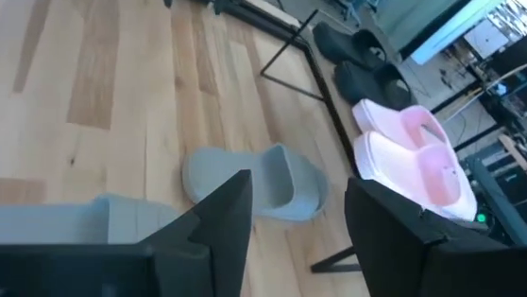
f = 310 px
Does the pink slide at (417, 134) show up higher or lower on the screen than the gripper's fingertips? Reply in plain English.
In the photo, the pink slide at (417, 134) appears higher than the gripper's fingertips.
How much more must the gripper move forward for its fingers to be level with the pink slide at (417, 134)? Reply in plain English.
The axial distance from the jaws to the pink slide at (417, 134) is 36.4 cm.
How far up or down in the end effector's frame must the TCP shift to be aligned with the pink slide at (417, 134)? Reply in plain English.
For the arm to point straight at the pink slide at (417, 134), its up/down shift in gripper coordinates is 12.7 cm down.
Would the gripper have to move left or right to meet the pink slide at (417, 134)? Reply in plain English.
Relative to the end effector, the pink slide at (417, 134) falls on the right.
